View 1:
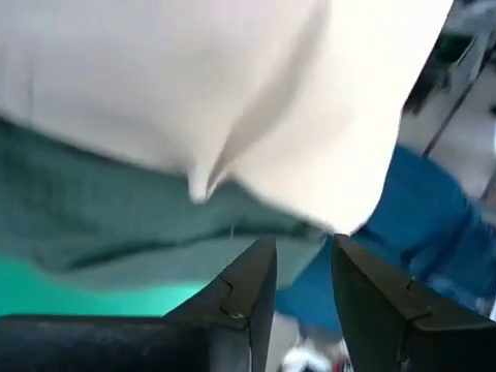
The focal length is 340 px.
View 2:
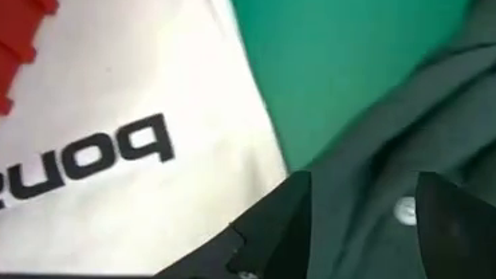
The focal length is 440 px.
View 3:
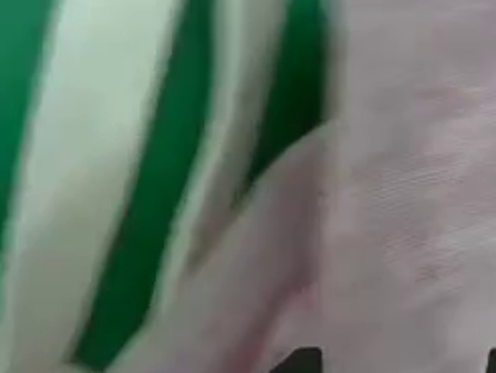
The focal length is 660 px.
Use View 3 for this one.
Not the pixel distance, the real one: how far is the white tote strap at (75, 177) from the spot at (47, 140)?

0.010 m.

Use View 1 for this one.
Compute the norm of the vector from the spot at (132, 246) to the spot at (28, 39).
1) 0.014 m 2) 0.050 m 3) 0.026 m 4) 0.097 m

4)

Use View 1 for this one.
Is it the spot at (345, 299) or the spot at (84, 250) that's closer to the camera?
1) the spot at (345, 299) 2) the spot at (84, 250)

1)

